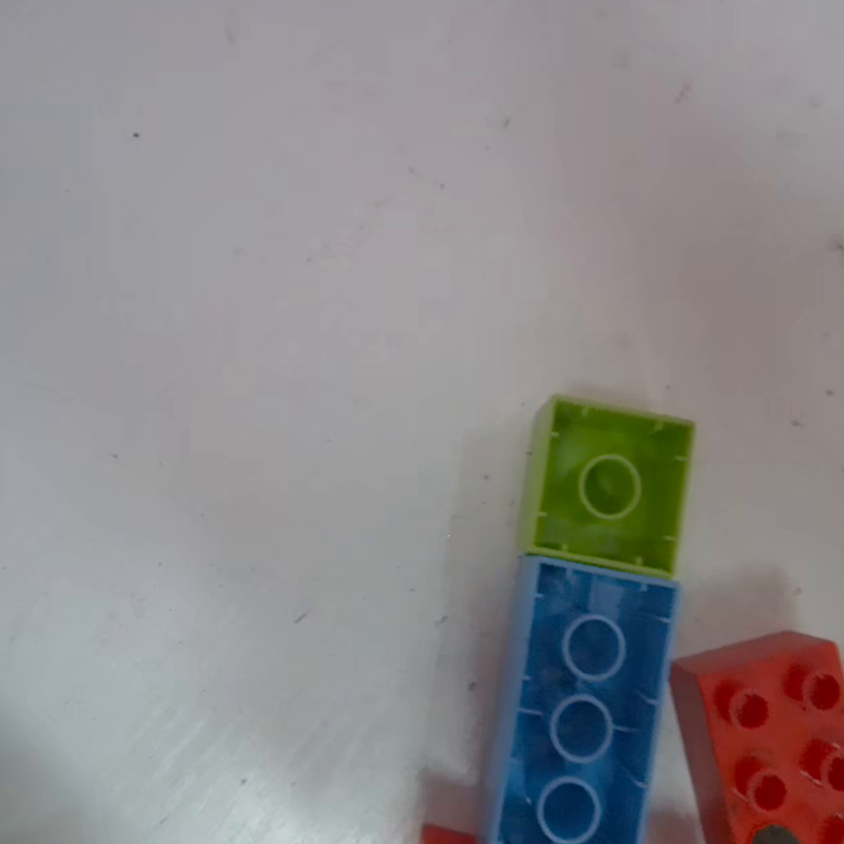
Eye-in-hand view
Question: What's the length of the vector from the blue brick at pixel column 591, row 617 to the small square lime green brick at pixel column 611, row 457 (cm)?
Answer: approx 3.2 centimetres

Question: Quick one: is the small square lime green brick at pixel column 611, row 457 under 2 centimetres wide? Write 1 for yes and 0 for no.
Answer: 0

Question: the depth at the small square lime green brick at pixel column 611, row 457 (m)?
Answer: Looks like 0.147 metres.

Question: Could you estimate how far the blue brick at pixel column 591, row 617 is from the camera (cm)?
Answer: It's roughly 14.5 centimetres from the lens.

